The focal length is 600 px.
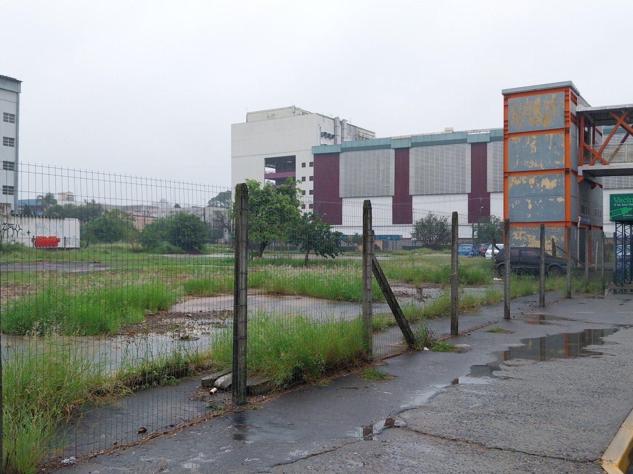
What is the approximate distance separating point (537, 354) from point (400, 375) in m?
3.08

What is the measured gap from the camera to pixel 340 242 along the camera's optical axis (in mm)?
9344

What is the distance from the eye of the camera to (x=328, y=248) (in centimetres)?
892

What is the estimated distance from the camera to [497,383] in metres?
7.63

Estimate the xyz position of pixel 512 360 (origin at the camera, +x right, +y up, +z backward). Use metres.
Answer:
(2.94, -1.86, -9.22)

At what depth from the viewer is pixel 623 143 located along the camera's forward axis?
3363cm

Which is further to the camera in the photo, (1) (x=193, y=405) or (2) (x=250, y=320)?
(2) (x=250, y=320)

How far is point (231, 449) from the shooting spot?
5.03 meters

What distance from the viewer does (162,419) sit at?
19.0 feet

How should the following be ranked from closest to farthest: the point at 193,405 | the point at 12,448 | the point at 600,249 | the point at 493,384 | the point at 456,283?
the point at 12,448
the point at 193,405
the point at 493,384
the point at 456,283
the point at 600,249

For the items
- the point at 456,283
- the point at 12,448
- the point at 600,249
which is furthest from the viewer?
the point at 600,249

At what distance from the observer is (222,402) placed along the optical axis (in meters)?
6.42

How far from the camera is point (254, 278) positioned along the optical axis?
8.42 metres

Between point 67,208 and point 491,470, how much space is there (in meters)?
4.14

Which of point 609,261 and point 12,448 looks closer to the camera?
point 12,448

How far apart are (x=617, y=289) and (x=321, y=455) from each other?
22065mm

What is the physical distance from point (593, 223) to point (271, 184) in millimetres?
24900

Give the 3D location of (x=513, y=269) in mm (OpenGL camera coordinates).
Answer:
(8538, -1413, -26646)

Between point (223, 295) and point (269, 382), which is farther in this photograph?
point (223, 295)

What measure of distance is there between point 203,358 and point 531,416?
4.11m

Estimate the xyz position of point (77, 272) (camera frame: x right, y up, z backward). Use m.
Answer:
(-2.36, -0.35, -5.85)

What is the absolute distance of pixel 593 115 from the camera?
33629mm

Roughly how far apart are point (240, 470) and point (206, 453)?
0.47 m
